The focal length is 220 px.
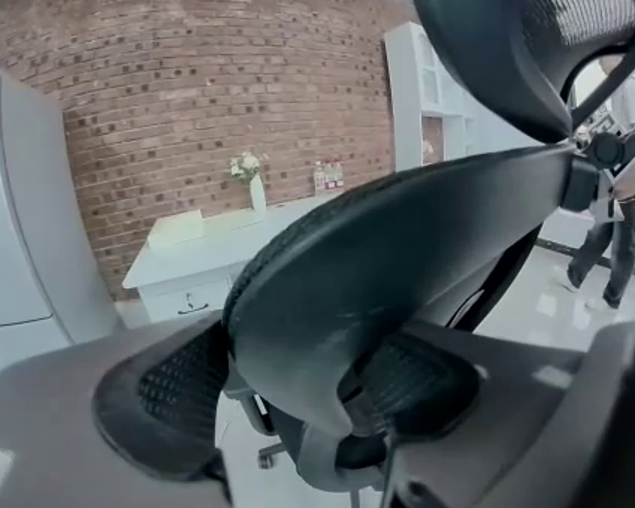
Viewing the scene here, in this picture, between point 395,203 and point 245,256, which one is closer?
point 395,203

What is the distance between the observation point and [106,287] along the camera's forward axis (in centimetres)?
98.6

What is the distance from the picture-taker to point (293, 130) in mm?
1230

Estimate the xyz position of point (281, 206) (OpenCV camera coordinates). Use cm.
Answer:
(-21.0, -27.4, 128.6)

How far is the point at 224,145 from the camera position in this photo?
1.070 meters

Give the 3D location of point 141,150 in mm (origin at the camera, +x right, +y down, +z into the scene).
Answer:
(-900, -494, 861)

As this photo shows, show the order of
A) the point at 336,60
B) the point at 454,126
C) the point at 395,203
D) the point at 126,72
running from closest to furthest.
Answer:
the point at 395,203, the point at 126,72, the point at 336,60, the point at 454,126

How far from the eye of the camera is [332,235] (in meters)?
0.064

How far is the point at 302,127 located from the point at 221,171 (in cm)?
57.4

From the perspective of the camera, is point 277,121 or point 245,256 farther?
point 277,121

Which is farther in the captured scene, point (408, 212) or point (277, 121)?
point (277, 121)

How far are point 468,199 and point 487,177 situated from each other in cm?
1.1

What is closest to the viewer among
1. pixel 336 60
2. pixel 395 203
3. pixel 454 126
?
pixel 395 203

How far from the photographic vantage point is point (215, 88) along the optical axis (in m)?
0.917

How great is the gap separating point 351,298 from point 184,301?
83.7 cm

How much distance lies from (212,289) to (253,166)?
0.665 m

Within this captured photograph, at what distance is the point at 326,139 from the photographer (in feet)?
4.473

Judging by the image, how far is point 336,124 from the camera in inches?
53.54

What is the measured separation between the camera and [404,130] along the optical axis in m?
1.483

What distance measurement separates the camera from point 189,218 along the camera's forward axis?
107.9cm

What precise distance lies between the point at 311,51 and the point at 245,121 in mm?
665

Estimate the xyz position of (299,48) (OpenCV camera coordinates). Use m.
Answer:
(-0.086, -1.259, 1.028)

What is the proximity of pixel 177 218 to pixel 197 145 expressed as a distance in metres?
0.416
